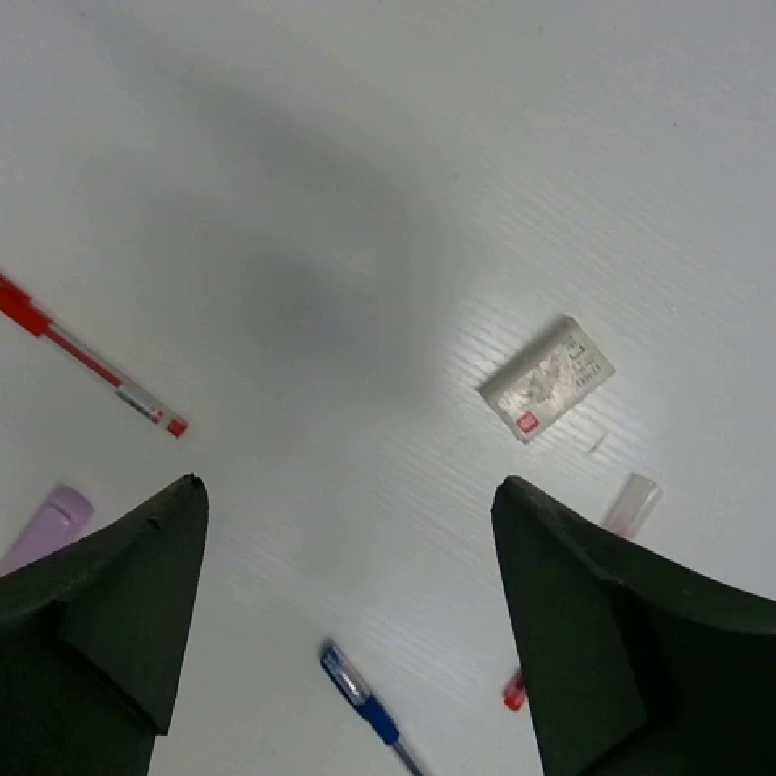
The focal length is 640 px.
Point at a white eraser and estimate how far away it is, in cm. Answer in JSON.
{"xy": [548, 377], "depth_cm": 29.3}
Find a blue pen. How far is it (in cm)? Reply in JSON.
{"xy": [366, 704], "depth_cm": 34.2}
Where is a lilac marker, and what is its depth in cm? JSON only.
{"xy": [46, 527], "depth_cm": 32.0}
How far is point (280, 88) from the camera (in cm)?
28.6
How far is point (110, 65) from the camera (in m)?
0.287
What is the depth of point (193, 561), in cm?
13.6
